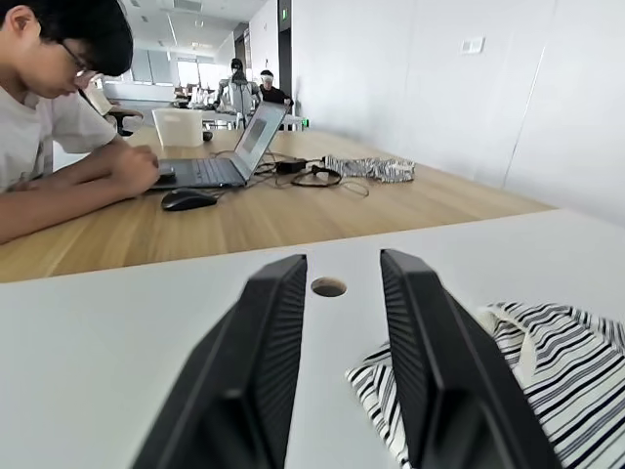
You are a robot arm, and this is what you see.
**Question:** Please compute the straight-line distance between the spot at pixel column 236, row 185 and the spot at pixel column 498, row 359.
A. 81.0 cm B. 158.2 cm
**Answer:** A.

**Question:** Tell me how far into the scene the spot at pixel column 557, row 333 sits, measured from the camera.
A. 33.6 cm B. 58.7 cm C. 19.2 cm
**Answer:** A.

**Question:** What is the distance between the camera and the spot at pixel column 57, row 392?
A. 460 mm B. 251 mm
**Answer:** B.

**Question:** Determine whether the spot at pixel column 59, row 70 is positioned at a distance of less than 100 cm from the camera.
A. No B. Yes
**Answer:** B.

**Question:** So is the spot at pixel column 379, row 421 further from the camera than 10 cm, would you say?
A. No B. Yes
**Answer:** B.

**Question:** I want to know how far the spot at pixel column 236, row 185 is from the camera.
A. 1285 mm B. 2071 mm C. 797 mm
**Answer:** C.

